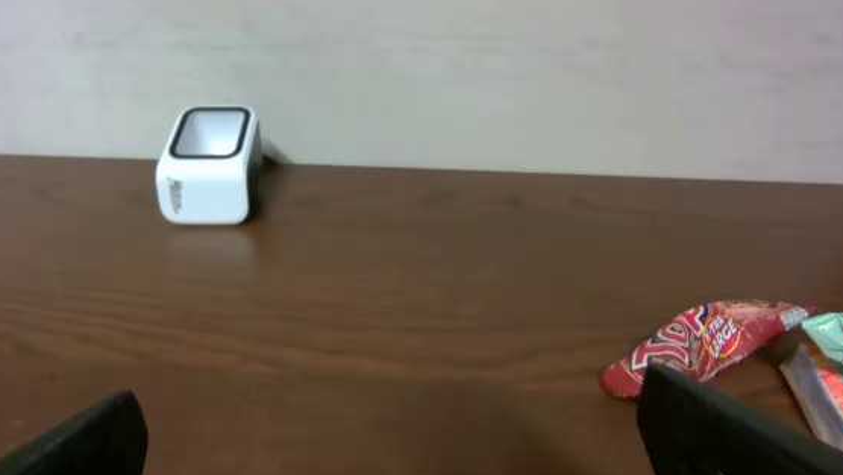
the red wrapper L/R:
right
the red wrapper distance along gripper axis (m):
0.199
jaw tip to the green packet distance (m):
0.314
